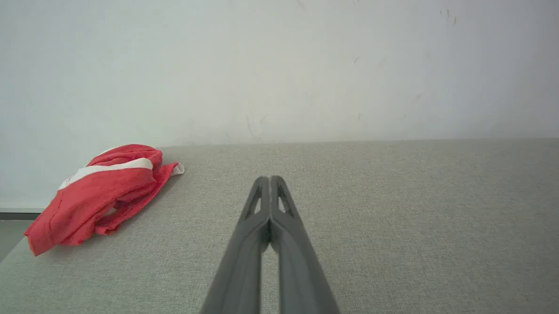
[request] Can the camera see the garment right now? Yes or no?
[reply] yes
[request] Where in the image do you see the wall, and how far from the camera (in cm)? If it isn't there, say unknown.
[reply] (279, 56), 48.0 cm
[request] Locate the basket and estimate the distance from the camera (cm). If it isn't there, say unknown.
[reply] unknown
